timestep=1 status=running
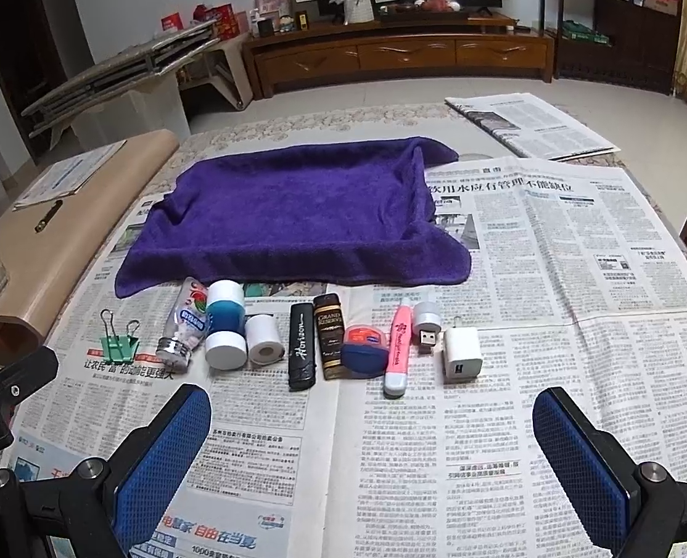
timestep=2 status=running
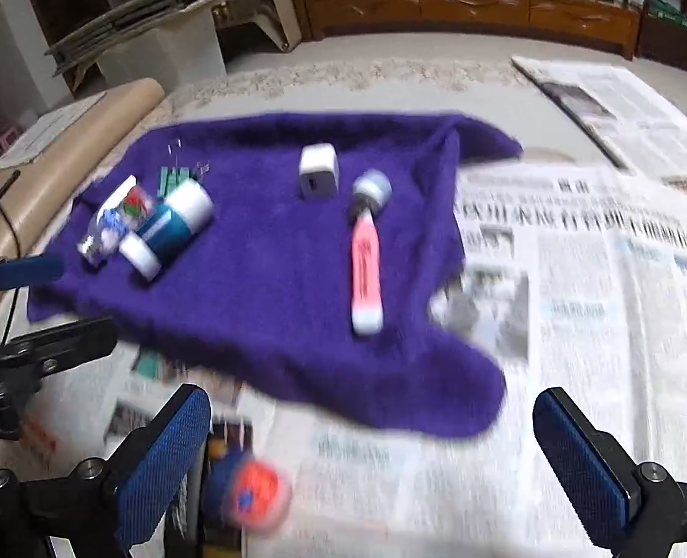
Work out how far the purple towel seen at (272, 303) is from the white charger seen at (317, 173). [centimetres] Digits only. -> 9.7
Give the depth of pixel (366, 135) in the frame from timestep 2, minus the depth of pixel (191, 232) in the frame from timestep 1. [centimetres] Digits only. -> -16.4
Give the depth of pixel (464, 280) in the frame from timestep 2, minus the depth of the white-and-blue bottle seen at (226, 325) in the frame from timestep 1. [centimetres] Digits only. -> -8.5
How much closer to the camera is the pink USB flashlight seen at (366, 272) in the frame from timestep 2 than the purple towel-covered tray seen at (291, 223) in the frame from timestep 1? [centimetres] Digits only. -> 21.3
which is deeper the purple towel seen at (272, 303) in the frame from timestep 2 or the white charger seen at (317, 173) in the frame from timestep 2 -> white charger
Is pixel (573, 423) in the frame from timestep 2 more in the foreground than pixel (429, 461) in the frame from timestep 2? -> yes
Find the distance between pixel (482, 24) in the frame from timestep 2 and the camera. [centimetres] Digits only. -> 149.9
